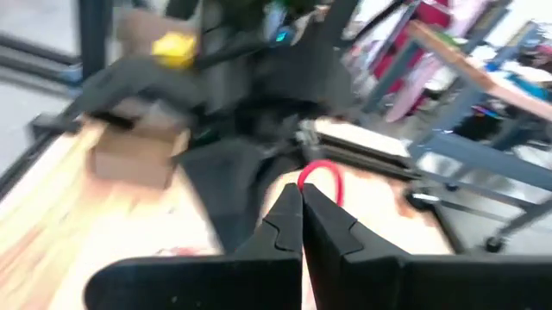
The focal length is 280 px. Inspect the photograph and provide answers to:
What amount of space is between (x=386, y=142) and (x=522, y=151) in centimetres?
316.3

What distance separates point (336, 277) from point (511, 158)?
1741 millimetres

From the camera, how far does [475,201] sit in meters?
2.40

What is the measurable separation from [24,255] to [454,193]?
2.79 metres

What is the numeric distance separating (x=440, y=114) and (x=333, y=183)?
94.3 cm

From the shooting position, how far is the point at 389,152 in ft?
2.45

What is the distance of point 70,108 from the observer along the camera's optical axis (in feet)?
1.47

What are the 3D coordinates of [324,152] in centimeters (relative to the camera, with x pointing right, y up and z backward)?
(10.7, 0.3, -61.2)

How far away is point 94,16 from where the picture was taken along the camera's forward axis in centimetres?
40.3

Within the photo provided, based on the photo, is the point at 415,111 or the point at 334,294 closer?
the point at 334,294

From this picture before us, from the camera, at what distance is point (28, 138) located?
384mm

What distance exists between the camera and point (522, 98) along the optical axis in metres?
1.08

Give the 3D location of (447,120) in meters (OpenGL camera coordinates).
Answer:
(0.754, 0.150, -1.224)

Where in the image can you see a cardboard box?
[142, 155]

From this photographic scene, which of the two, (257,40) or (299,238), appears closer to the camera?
(299,238)

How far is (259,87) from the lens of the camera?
17.7cm

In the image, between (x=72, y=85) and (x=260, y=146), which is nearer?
(x=260, y=146)

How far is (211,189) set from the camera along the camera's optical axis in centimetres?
17.8
